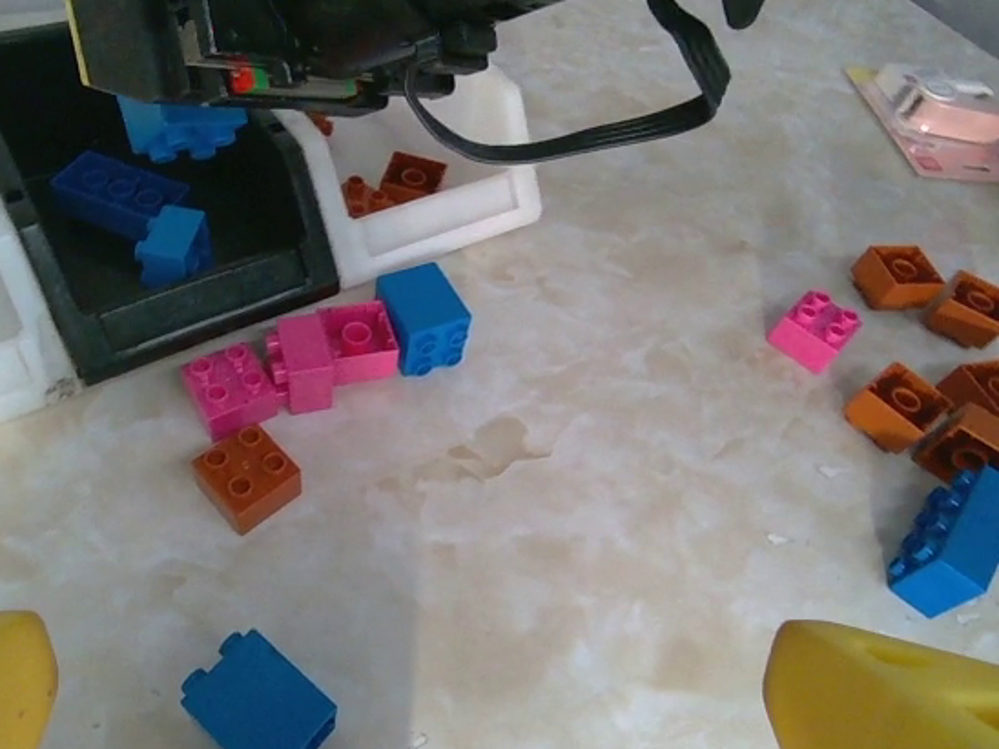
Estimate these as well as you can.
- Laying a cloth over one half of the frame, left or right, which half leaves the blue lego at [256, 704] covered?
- left
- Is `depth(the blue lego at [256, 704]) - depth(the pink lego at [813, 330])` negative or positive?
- negative
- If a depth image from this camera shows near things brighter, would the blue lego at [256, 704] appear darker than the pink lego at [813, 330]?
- no
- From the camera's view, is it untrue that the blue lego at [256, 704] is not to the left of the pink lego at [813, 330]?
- yes
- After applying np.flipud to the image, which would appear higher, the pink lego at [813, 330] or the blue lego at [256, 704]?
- the blue lego
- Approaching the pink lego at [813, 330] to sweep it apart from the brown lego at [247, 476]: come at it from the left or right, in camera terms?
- left
